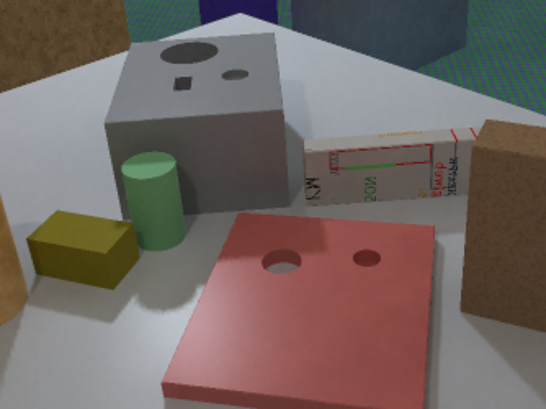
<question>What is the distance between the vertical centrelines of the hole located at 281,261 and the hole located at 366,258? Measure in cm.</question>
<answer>5</answer>
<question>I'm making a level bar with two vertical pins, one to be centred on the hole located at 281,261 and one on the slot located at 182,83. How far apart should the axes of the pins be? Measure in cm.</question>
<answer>13</answer>
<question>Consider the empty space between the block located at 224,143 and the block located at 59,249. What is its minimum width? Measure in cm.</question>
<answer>3</answer>
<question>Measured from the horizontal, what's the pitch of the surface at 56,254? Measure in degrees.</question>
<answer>90</answer>
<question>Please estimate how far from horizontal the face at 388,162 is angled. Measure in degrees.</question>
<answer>90</answer>
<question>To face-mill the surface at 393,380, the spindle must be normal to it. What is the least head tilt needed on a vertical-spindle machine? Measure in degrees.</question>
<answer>0</answer>
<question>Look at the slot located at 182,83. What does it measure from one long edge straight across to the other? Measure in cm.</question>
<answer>1</answer>
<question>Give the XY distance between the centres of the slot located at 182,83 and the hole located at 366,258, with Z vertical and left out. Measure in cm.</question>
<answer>16</answer>
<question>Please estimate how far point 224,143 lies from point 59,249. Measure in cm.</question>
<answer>11</answer>
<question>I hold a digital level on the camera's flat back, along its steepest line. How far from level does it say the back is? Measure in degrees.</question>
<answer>57</answer>
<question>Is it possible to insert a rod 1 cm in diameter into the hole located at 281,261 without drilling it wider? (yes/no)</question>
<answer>Yes.</answer>
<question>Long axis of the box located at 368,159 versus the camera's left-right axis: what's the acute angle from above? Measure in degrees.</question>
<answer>2</answer>
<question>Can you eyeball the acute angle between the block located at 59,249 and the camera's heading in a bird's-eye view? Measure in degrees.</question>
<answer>67</answer>
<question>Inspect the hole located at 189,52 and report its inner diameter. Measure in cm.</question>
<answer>4</answer>
